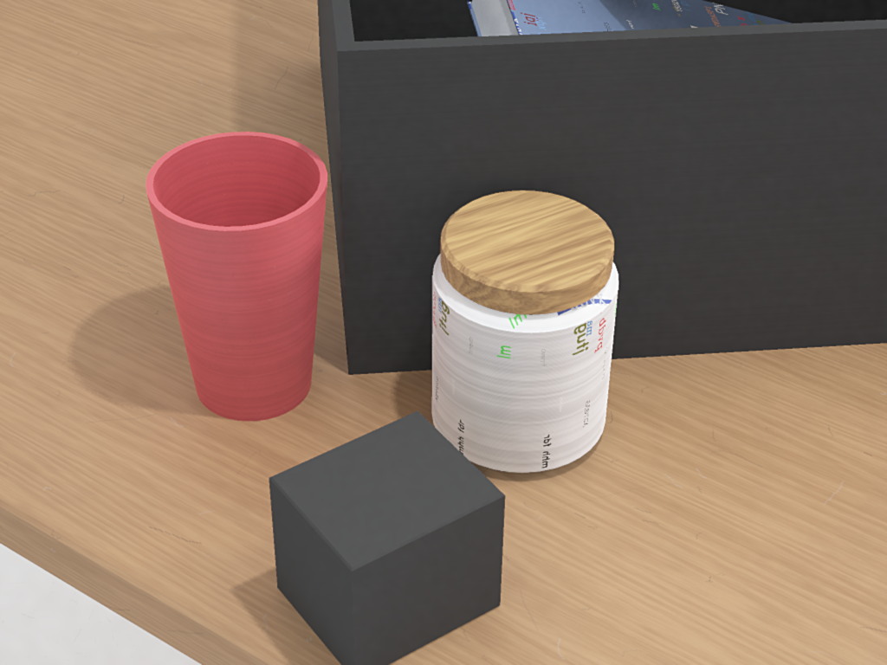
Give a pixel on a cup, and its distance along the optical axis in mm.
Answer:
(243,269), 671 mm

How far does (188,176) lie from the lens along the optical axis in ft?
2.335

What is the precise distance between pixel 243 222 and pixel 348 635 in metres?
0.215

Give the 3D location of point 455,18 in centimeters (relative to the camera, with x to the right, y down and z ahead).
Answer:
(0.7, -18.9, 97.8)

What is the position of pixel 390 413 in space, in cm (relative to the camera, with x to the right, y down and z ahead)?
(-2.4, 3.7, 74.0)

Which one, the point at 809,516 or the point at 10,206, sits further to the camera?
the point at 10,206

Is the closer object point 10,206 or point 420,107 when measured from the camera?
point 420,107

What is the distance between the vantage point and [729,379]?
76.1 cm

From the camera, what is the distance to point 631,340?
0.766 m

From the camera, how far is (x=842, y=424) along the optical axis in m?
0.737

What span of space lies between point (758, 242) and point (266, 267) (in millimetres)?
226

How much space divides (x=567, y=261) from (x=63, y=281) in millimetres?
287

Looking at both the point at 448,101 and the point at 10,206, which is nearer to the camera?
the point at 448,101

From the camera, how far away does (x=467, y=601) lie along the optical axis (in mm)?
633

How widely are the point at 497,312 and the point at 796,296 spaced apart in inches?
6.95

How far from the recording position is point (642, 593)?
655 mm

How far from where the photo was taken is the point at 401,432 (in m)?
0.637

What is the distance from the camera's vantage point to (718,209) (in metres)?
0.723
